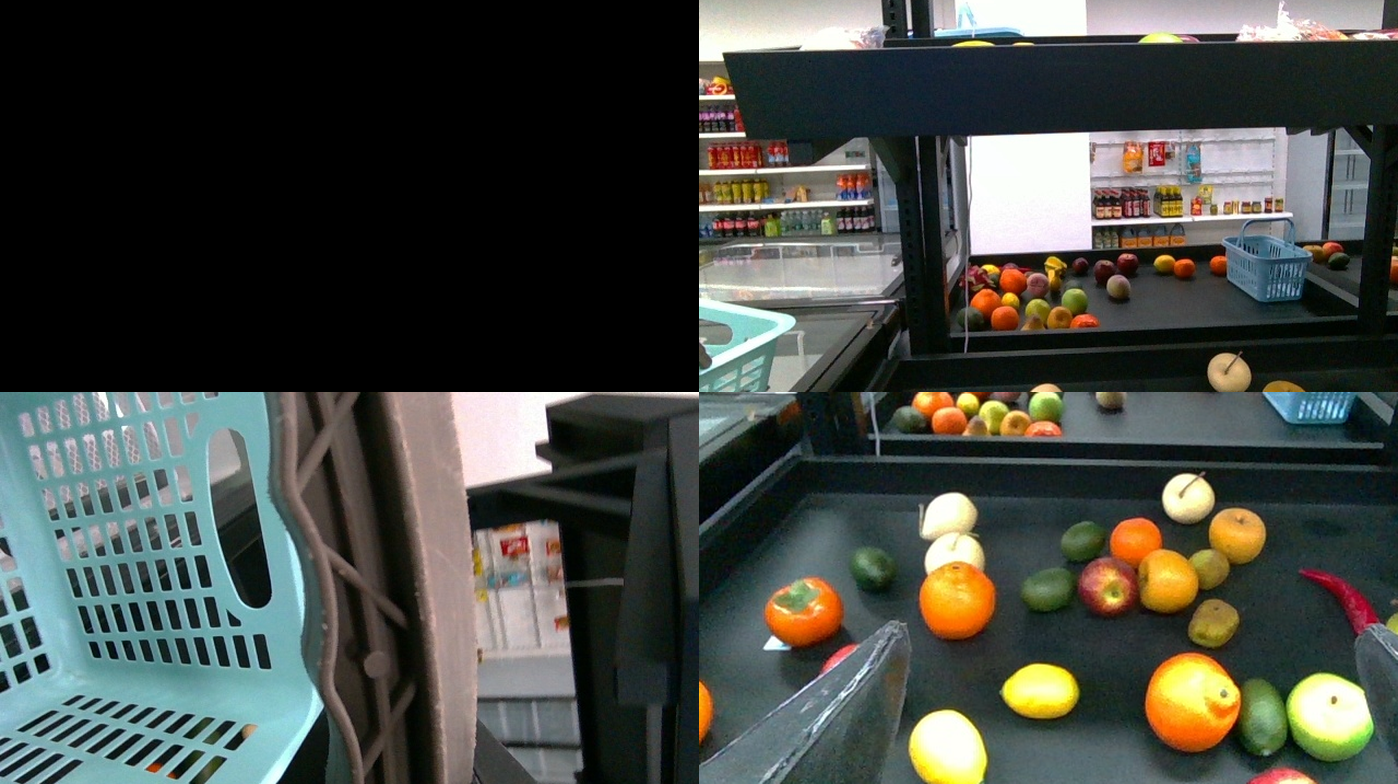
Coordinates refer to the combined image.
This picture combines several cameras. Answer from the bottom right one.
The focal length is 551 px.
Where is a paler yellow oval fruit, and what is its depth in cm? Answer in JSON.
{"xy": [947, 751], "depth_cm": 51.4}
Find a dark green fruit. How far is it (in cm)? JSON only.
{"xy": [1261, 714], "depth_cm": 55.4}
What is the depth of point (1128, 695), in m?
0.627
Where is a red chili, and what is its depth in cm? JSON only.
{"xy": [1339, 595], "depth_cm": 75.7}
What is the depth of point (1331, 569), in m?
0.828
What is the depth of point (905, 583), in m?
0.815
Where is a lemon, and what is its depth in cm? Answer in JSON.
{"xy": [1040, 690], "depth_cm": 58.8}
